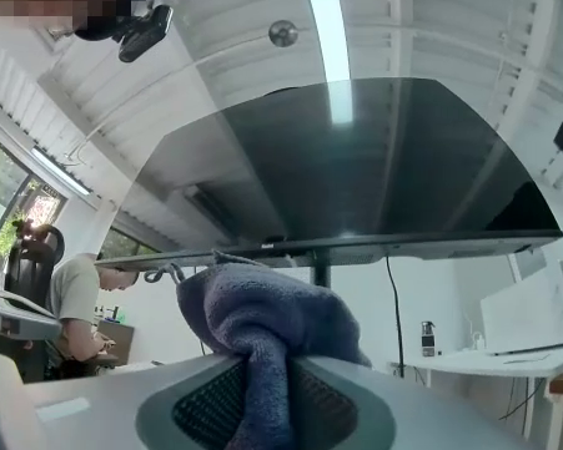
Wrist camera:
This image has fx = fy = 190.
Is the gap between the camera and pixel (291, 385) smaller than 6 centimetres? Answer: no
camera to pixel (296, 347) distance pls
Round it. Don't use digits. Answer: nine centimetres
Pixel (222, 365) or pixel (296, 325), which one's closer? Answer: pixel (222, 365)
